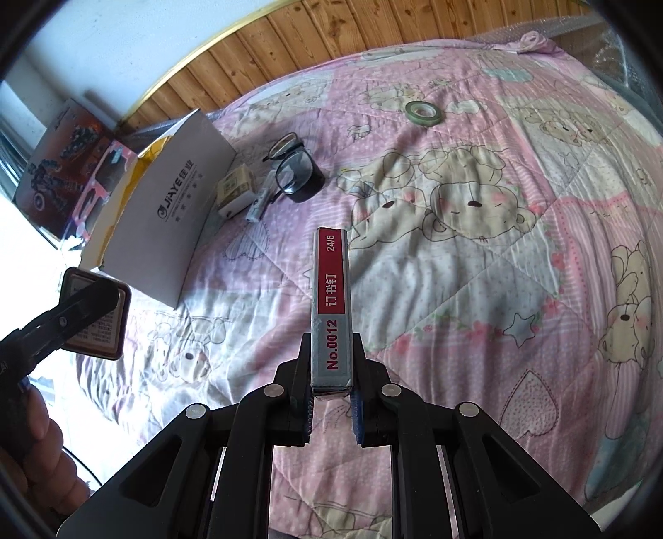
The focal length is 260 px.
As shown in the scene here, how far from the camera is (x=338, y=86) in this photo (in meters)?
0.407

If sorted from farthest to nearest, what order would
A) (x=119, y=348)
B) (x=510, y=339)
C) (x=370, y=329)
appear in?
1. (x=370, y=329)
2. (x=510, y=339)
3. (x=119, y=348)

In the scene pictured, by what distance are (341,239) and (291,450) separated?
0.165 m

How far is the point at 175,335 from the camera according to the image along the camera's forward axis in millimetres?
267

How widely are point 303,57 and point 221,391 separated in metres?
0.702

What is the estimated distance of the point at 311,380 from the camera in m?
0.083

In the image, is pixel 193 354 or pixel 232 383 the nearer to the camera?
pixel 232 383

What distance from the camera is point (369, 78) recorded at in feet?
1.262

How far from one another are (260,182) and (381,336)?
27.1 cm

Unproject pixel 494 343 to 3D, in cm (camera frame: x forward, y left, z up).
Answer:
(14.5, -11.5, -4.7)

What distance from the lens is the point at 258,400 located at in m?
0.073

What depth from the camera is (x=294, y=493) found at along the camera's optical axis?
0.145 meters

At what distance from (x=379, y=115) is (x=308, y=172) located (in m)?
0.154

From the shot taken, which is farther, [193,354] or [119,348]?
[193,354]

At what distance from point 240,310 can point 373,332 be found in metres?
0.137

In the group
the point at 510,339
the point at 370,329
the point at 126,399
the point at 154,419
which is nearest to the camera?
the point at 510,339

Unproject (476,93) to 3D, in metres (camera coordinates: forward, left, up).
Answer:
(0.263, -0.223, 0.272)

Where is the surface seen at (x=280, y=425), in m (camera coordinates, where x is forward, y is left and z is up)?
(0.067, 0.014, -0.046)

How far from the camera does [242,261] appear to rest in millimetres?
276

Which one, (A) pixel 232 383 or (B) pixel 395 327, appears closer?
(B) pixel 395 327

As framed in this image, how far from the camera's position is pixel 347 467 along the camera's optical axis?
0.145 m

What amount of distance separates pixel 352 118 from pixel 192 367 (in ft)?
1.276

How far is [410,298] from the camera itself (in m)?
0.186
